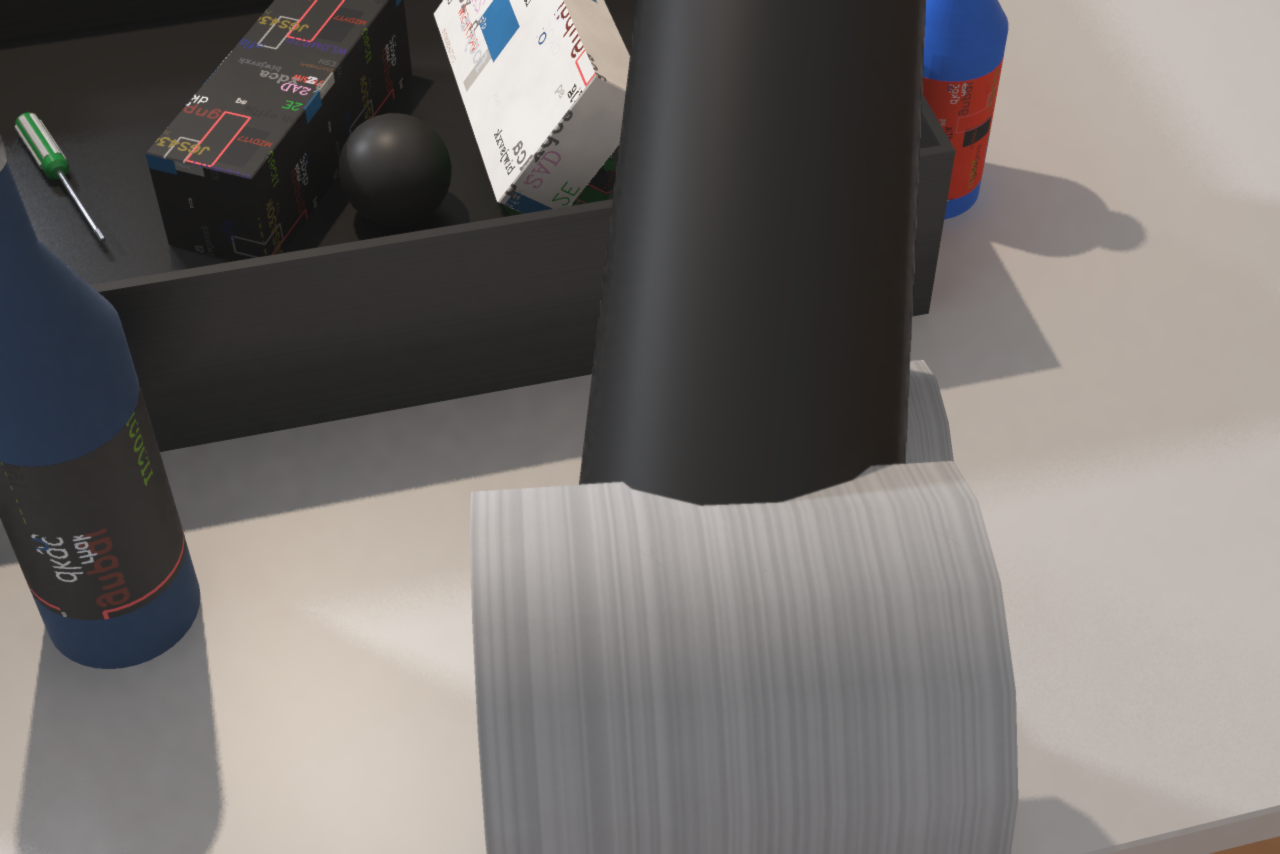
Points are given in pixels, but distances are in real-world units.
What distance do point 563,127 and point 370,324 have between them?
144 millimetres

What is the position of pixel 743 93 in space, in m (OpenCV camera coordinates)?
(0.025, -0.082, 0.444)

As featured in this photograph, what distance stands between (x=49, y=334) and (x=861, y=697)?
1.536 ft

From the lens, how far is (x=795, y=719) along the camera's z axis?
375 millimetres

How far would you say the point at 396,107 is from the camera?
3.836 ft

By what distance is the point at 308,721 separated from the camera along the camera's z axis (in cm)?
85.8

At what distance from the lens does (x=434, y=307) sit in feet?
3.101

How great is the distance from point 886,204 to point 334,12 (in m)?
0.744

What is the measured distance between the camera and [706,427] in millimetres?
410

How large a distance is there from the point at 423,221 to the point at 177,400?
21.5 centimetres

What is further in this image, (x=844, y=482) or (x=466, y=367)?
(x=466, y=367)

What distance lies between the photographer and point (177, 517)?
862mm

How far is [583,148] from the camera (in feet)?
3.127

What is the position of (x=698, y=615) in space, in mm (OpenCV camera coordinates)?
(12, 40, 379)

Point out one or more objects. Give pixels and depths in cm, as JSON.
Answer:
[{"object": "box", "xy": [276, 124], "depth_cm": 104.4}]

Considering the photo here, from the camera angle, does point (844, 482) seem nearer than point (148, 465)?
Yes

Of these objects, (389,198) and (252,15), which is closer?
(389,198)

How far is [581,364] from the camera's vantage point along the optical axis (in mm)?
1004
